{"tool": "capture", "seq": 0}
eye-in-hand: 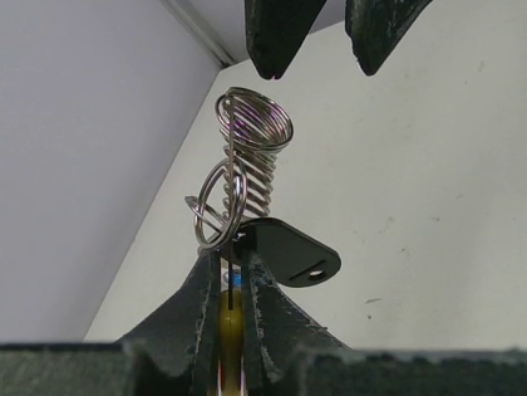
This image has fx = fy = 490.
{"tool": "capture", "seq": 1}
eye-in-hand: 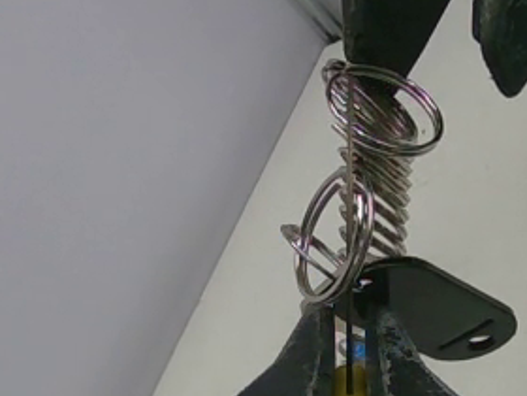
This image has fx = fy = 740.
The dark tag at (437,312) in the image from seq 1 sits 150 mm from the camera.
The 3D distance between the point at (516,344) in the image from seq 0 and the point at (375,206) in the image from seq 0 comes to 202 mm.
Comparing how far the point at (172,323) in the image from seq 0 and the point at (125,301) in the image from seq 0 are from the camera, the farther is the point at (125,301) in the image from seq 0.
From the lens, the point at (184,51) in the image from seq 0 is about 967 mm away.
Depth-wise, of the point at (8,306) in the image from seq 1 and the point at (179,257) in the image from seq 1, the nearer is the point at (8,306) in the image from seq 1.
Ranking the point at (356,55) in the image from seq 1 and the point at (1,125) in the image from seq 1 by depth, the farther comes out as the point at (1,125) in the image from seq 1.
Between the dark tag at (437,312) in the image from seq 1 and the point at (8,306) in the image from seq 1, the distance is 650 mm.
